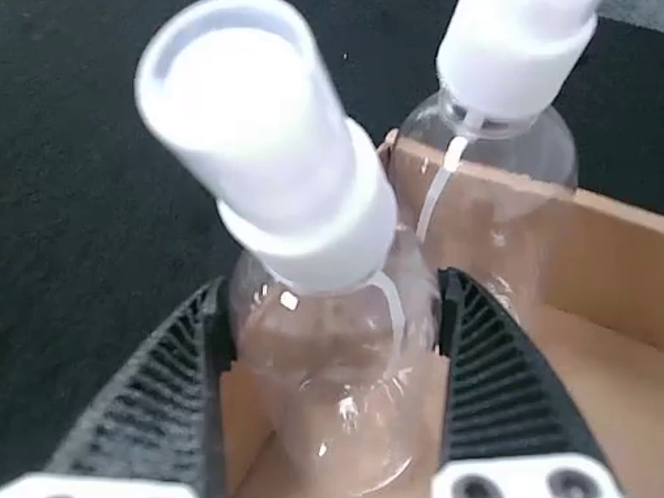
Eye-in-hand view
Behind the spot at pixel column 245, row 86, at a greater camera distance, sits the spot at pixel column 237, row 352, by 6cm.
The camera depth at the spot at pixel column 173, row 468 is 9cm.
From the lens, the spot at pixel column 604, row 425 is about 18cm away.
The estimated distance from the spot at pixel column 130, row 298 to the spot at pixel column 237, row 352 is 12cm.
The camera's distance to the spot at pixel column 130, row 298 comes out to 23cm.
